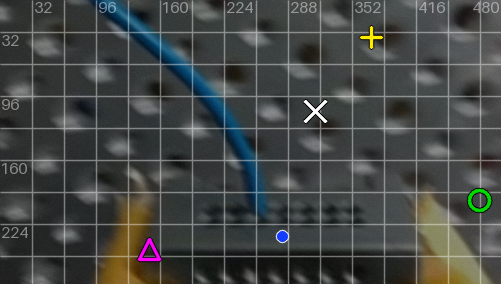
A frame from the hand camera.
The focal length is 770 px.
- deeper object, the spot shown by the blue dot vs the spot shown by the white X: spot shown by the white X
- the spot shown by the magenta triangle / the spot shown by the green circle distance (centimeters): 11.5
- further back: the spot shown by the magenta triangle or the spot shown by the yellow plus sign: spot shown by the yellow plus sign
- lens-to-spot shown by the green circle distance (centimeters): 20.5
